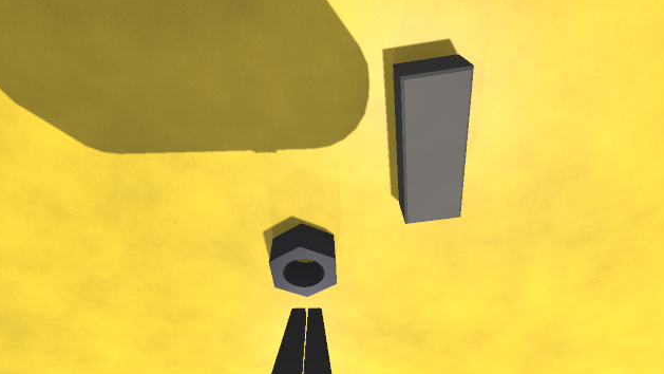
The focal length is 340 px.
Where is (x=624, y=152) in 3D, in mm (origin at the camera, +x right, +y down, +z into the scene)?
(158, -19, 185)

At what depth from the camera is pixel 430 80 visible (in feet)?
0.454

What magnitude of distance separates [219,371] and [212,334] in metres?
0.057

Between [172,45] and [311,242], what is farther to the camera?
[311,242]

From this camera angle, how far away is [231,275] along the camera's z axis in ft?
0.763

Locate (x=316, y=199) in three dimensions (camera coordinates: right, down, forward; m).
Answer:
(-0.009, 0.007, 0.198)

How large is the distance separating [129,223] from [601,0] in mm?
263

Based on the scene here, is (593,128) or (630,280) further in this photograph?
(630,280)

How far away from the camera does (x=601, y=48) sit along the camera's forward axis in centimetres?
15.3

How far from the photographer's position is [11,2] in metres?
0.137

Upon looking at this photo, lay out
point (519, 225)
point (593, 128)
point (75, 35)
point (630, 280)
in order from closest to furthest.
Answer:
point (75, 35) < point (593, 128) < point (519, 225) < point (630, 280)

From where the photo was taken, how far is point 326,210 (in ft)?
0.665

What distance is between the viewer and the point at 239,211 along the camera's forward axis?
0.201 m

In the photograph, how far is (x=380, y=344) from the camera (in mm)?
285

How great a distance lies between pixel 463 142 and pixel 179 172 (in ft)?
0.481

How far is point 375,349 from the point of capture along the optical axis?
0.289 metres

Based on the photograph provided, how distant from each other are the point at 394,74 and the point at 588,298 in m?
0.236
